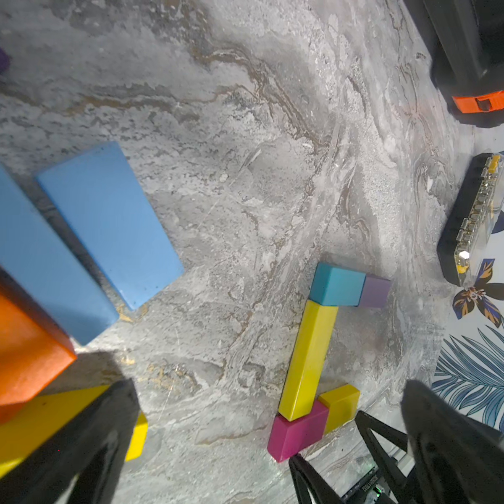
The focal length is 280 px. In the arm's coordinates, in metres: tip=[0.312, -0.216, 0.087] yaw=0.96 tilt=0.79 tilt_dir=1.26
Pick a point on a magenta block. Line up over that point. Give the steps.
Magenta block: at (293, 436)
Going straight down, the gripper lands at: (169, 313)
Gap right in the picture ≈ 0.086 m
Gap up in the picture ≈ -0.129 m
Picture right, in the arm's axes = (cos(yaw), sin(yaw)) = (cos(0.96), sin(0.96)) = (0.574, 0.819)
Picture up, in the arm's axes = (-sin(yaw), cos(yaw)) = (-0.819, 0.574)
Move = gap right × picture right + gap up × picture up = 0.086 × (0.574, 0.819) + (-0.129) × (-0.819, 0.574) = (0.155, -0.004) m
Target = tip + move = (0.312, -0.216) + (0.155, -0.004) = (0.467, -0.220) m
Distance to move = √(0.155² + (-0.004)²) = 0.155 m
Already lined up (within 0.02 m)? 0.155 ≥ 0.02, so no
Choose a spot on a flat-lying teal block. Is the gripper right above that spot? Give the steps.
Flat-lying teal block: at (338, 284)
Going straight down, the gripper lands at: (169, 313)
Gap right in the picture ≈ 0.134 m
Gap up in the picture ≈ -0.019 m (as if seen from straight overhead; perspective puts the point's pixel above the landing spot)
Picture right, in the arm's axes = (cos(yaw), sin(yaw)) = (cos(0.96), sin(0.96)) = (0.574, 0.819)
Picture up, in the arm's axes = (-sin(yaw), cos(yaw)) = (-0.819, 0.574)
Move = gap right × picture right + gap up × picture up = 0.134 × (0.574, 0.819) + (-0.019) × (-0.819, 0.574) = (0.092, 0.099) m
Target = tip + move = (0.312, -0.216) + (0.092, 0.099) = (0.404, -0.117) m
Distance to move = √(0.092² + 0.099²) = 0.135 m
Lined up (within 0.02 m)? 0.135 ≥ 0.02, so no
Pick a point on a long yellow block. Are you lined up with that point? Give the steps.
Long yellow block: at (310, 350)
Going straight down, the gripper lands at: (169, 313)
Gap right in the picture ≈ 0.102 m
Gap up in the picture ≈ -0.063 m
Picture right, in the arm's axes = (cos(yaw), sin(yaw)) = (cos(0.96), sin(0.96)) = (0.574, 0.819)
Picture up, in the arm's axes = (-sin(yaw), cos(yaw)) = (-0.819, 0.574)
Move = gap right × picture right + gap up × picture up = 0.102 × (0.574, 0.819) + (-0.063) × (-0.819, 0.574) = (0.110, 0.047) m
Target = tip + move = (0.312, -0.216) + (0.110, 0.047) = (0.422, -0.169) m
Distance to move = √(0.110² + 0.047²) = 0.120 m
Lined up (within 0.02 m)? 0.120 ≥ 0.02, so no
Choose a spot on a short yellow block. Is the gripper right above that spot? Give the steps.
Short yellow block: at (340, 400)
Going straight down, the gripper lands at: (169, 313)
Gap right in the picture ≈ 0.156 m
Gap up in the picture ≈ -0.140 m
Picture right, in the arm's axes = (cos(yaw), sin(yaw)) = (cos(0.96), sin(0.96)) = (0.574, 0.819)
Picture up, in the arm's axes = (-sin(yaw), cos(yaw)) = (-0.819, 0.574)
Move = gap right × picture right + gap up × picture up = 0.156 × (0.574, 0.819) + (-0.140) × (-0.819, 0.574) = (0.204, 0.047) m
Target = tip + move = (0.312, -0.216) + (0.204, 0.047) = (0.516, -0.169) m
Distance to move = √(0.204² + 0.047²) = 0.209 m
Lined up (within 0.02 m)? 0.209 ≥ 0.02, so no
